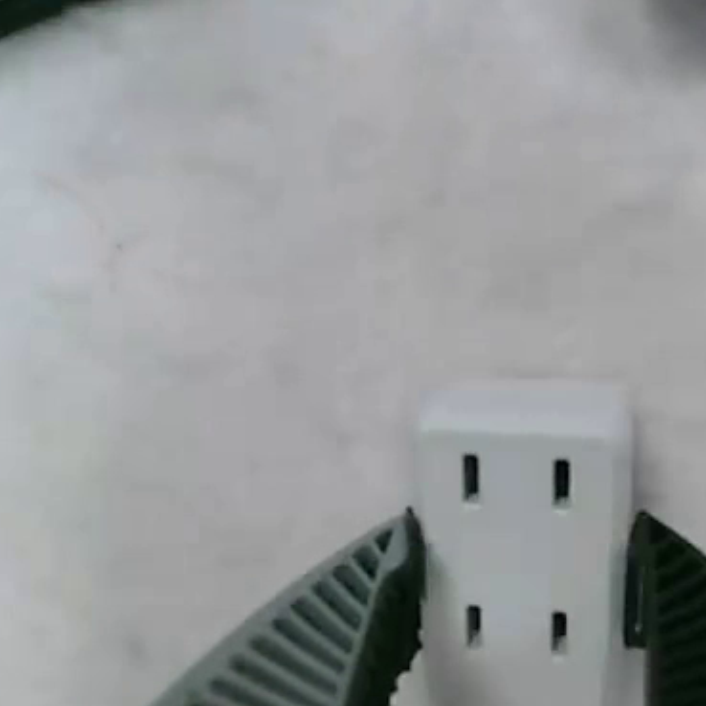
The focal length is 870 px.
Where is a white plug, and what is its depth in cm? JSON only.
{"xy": [525, 494], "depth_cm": 12.1}
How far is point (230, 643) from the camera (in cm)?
10.1
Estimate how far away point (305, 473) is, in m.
0.14
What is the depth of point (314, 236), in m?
0.13
